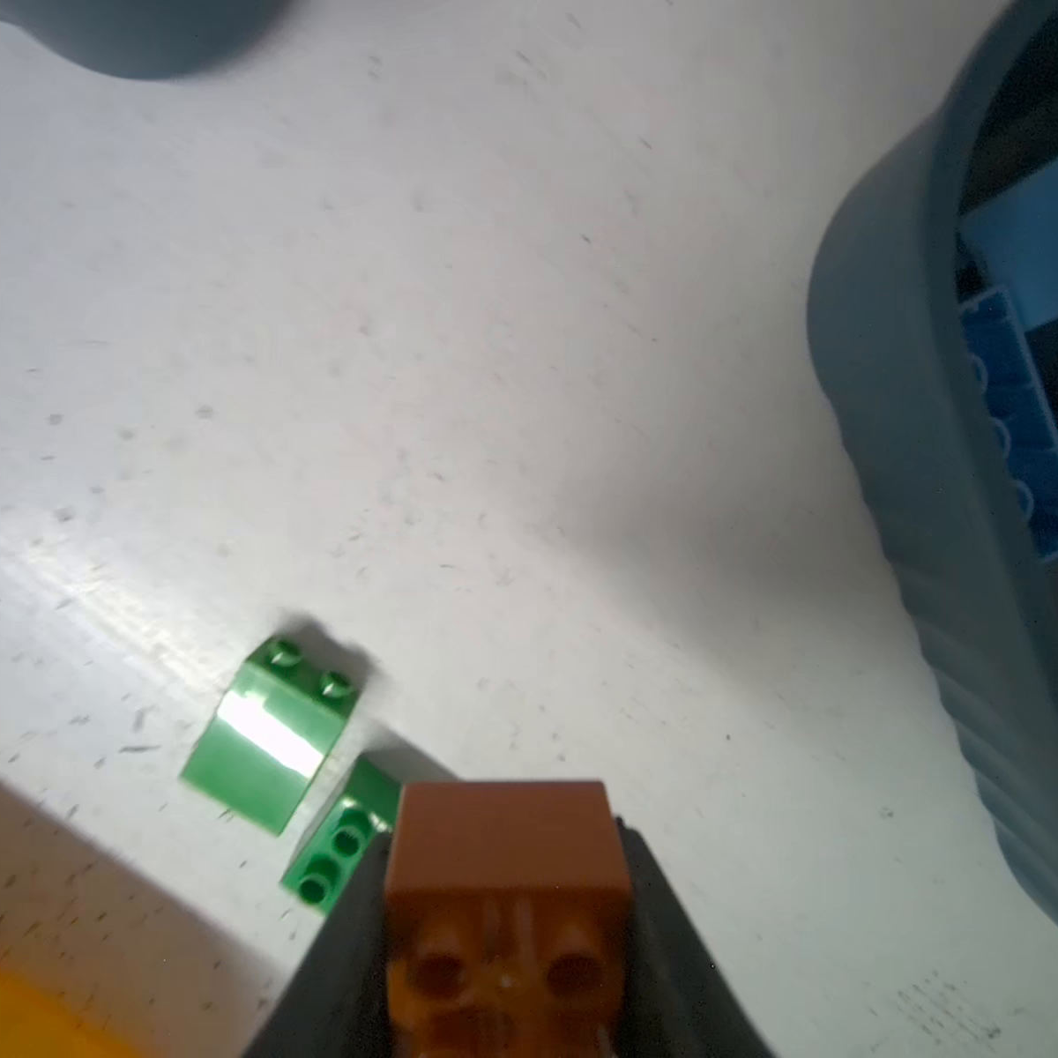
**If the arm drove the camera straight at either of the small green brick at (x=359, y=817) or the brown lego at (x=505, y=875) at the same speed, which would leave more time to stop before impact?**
the small green brick

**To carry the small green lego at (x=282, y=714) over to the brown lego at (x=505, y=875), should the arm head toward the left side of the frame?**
no

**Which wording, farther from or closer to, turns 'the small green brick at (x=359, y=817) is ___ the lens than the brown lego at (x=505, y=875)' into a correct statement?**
farther from

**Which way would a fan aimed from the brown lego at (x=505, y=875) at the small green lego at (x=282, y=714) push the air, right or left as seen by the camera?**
left

